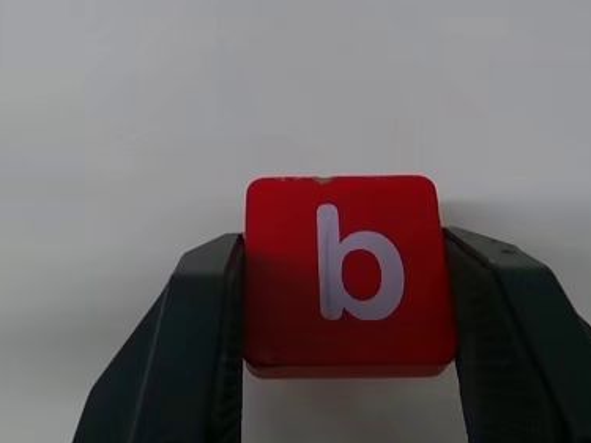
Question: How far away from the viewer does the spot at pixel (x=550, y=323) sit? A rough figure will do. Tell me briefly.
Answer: I'd estimate 70 mm.

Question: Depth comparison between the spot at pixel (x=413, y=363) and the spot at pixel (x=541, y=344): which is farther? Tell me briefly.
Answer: It would be the spot at pixel (x=413, y=363).

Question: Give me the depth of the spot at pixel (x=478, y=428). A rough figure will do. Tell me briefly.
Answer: Looks like 83 mm.

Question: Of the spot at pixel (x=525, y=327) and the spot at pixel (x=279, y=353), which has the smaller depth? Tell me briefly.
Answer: the spot at pixel (x=525, y=327)

